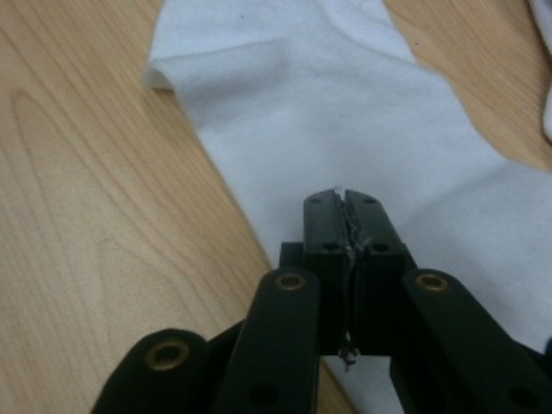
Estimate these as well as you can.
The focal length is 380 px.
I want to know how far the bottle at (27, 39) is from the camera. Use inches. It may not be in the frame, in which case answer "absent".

absent

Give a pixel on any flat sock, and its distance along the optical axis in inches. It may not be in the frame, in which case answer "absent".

(385, 156), 4.6 inches

